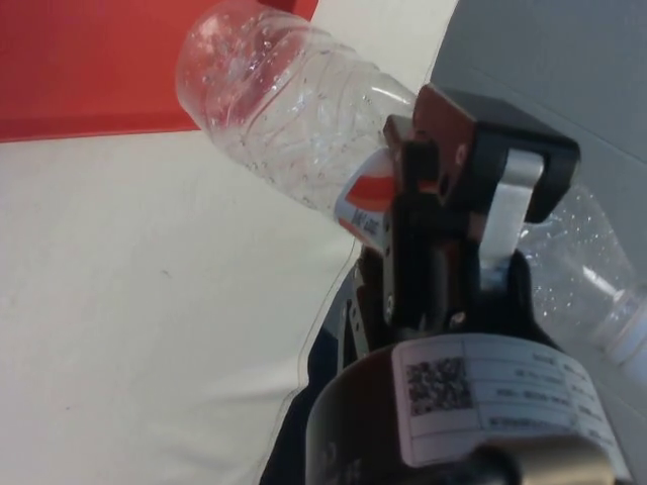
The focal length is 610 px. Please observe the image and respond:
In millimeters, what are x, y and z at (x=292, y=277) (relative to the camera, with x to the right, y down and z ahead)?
(-38, 28, 707)

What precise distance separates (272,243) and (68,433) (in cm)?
27.3

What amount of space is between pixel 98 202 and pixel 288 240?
0.773 ft

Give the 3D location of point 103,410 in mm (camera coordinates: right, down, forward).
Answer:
(-222, 158, 621)

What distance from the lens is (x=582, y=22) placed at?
1.013m

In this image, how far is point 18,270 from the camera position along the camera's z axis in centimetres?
45.4

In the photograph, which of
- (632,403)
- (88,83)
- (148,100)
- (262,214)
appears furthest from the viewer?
(632,403)

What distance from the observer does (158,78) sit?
0.432 meters

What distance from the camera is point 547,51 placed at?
105.7cm

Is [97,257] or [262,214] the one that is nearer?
[97,257]

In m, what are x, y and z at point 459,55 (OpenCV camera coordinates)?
(0.250, -0.371, 1.154)

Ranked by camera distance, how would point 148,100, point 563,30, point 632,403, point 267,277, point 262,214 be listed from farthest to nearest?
point 632,403
point 563,30
point 267,277
point 262,214
point 148,100

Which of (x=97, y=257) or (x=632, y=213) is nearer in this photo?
(x=97, y=257)

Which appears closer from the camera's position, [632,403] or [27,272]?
[27,272]

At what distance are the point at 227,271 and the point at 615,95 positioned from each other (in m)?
0.745

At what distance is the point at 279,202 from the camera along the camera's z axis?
611 mm

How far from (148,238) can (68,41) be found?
0.186 meters

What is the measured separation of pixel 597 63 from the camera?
101.5cm

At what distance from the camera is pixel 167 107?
0.451 meters

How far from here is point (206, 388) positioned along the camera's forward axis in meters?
0.728

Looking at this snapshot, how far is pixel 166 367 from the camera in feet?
2.128

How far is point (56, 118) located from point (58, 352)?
0.224 metres

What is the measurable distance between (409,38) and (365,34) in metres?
0.066
